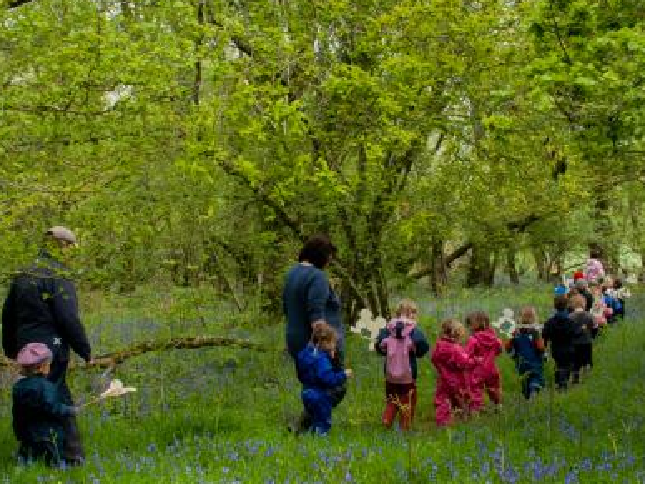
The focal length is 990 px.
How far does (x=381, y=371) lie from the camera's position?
39.8 feet

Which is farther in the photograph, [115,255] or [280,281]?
[280,281]

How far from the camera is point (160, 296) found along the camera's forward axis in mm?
12894

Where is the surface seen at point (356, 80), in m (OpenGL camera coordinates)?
(0.36, 1.75, -10.77)

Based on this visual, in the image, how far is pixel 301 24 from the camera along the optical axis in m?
11.9

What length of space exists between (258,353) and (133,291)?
2.02 metres

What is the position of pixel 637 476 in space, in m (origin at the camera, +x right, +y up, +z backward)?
(1.91, -1.43, -6.26)

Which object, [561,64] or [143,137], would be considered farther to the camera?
[143,137]

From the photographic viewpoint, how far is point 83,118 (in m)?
8.61

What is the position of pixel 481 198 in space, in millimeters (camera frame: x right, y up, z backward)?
(2166, 601, -13845)

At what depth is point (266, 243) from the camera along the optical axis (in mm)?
13002

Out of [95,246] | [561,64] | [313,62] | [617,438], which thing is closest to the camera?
[561,64]

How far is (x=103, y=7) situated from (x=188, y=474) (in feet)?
20.8

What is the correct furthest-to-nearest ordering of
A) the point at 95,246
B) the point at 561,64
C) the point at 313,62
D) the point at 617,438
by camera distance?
the point at 313,62
the point at 95,246
the point at 617,438
the point at 561,64

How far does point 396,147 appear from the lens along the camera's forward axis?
1188cm

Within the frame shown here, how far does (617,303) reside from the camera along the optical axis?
19.1m

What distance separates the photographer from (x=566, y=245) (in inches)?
1173

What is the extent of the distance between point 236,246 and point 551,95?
25.1ft

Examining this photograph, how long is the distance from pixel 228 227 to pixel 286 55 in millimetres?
3469

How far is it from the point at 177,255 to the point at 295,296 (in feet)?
18.9

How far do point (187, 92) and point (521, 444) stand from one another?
4695mm

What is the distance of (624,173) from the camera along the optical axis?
984cm

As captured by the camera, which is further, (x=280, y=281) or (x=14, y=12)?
(x=280, y=281)
